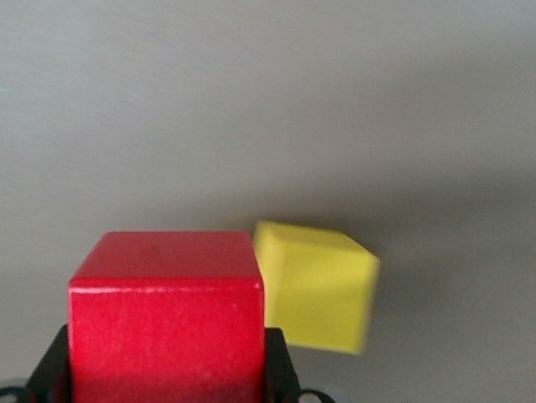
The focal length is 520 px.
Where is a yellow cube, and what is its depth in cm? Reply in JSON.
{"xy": [321, 275], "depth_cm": 24.4}
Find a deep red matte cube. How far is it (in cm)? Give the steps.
Location: (164, 316)
Edge pixels: (69, 346), (263, 346)
Size in pixels = 263 − 69 = 194 px
Real size ≈ 4.9 cm
Depth = focal length × real size ÷ size in pixels = 520 × 4.9 ÷ 194 = 13.1 cm
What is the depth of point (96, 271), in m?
0.138
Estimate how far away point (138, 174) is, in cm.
29.2
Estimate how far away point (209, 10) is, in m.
0.285
